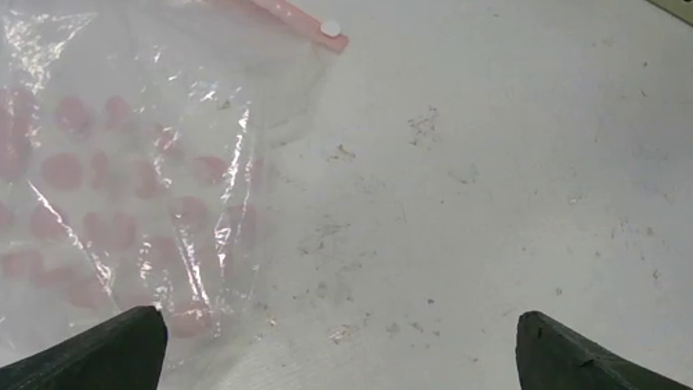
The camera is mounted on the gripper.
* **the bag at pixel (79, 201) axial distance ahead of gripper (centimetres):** 21
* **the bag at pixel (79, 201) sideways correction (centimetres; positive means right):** -19
